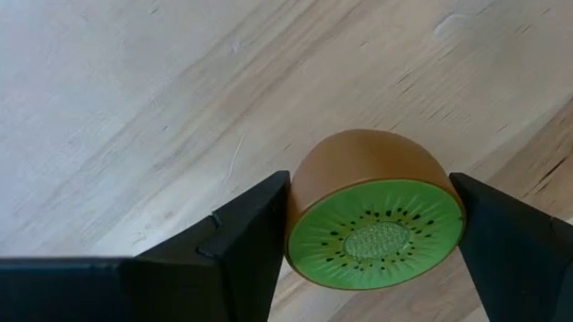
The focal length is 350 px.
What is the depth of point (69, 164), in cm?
11.2
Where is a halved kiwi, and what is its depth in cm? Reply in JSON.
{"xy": [375, 214], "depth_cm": 8.6}
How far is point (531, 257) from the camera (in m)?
0.066
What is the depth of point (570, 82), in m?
0.122
